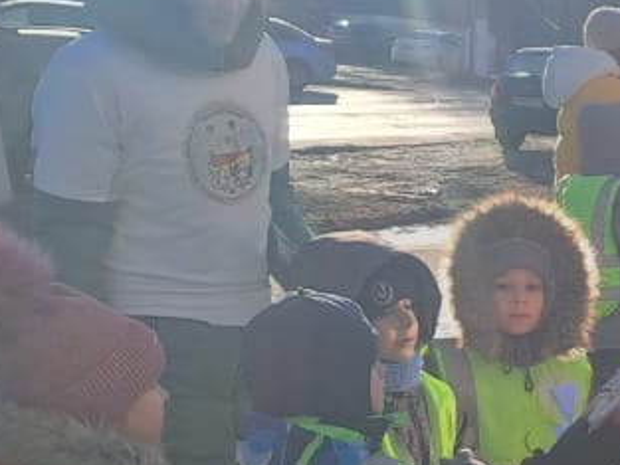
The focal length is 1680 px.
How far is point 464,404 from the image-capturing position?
4.03 metres

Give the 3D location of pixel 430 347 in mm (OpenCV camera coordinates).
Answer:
(288, 274, 3979)

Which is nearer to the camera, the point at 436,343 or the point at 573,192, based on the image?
the point at 436,343

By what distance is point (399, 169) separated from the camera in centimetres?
2025

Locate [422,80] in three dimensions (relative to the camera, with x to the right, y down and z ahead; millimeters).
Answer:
(2981, -3998, 44464)

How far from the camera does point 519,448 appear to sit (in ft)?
13.2

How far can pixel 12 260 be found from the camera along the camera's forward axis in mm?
2893

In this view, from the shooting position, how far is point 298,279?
3.53 meters

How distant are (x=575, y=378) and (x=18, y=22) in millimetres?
21200

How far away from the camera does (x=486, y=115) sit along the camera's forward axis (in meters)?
31.9

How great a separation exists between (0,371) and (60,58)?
1241 millimetres

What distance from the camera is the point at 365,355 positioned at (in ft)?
9.55

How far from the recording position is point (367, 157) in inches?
848

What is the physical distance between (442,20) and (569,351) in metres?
65.4

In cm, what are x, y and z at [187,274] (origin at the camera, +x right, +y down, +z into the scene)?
(-28, 10, 386)

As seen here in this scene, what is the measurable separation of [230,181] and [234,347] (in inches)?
15.2

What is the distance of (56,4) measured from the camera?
998 inches

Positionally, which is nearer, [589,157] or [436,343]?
[436,343]

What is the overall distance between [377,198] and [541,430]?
514 inches

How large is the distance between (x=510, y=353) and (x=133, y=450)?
1504 mm
